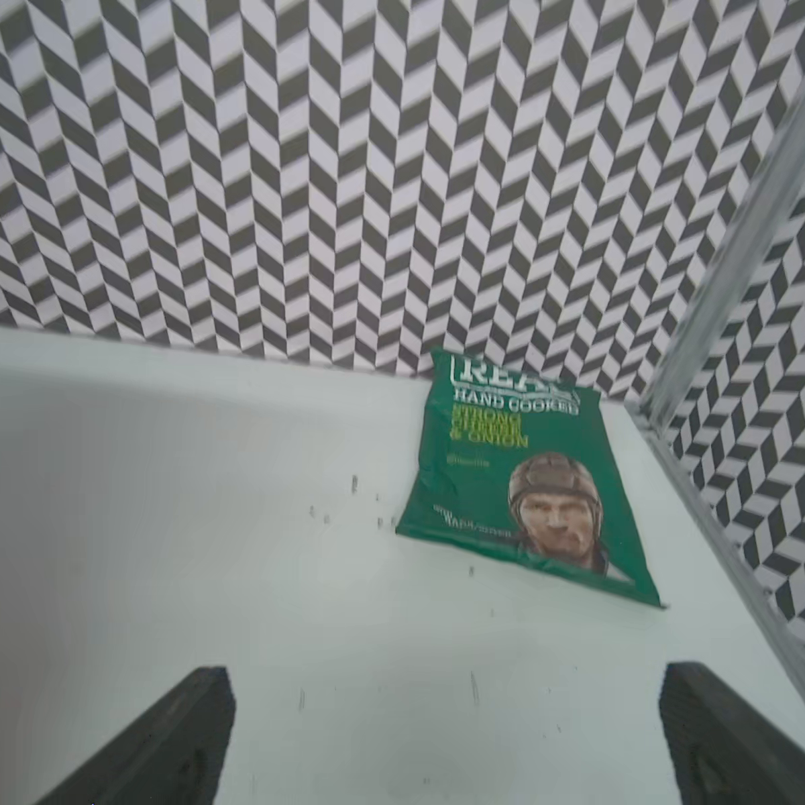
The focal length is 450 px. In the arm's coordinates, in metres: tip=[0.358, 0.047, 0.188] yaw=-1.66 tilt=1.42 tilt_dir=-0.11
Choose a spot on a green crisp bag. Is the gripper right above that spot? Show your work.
Green crisp bag: pixel (524, 479)
Going straight down, the gripper lands: below the image
Gap right in the image ≈ 0.109 m
Gap up in the image ≈ 0.223 m
Image right, in the arm's axes = (cos(yaw), sin(yaw)) = (cos(-1.66), sin(-1.66)) = (-0.089, -0.996)
Image up, in the arm's axes = (-sin(yaw), cos(yaw)) = (0.996, -0.089)
Move = gap right × image right + gap up × image up = 0.109 × (-0.089, -0.996) + 0.223 × (0.996, -0.089) = (0.212, -0.128) m
Target = tip + move = (0.358, 0.047) + (0.212, -0.128) = (0.570, -0.081) m
Length of the move = √(0.212² + (-0.128)²) = 0.248 m
Lined up (within 0.02 m)? 0.248 ≥ 0.02, so no
